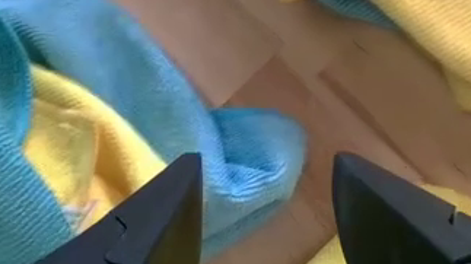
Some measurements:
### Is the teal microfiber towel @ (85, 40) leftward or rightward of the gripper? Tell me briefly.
The answer is left.

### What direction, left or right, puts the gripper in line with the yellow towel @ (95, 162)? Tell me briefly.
Easy: left.

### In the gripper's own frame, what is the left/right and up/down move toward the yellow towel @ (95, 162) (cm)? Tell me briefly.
Move 6.5cm to the left and 3.9cm down.

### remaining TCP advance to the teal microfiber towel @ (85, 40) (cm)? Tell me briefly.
Looks like 12.0cm.

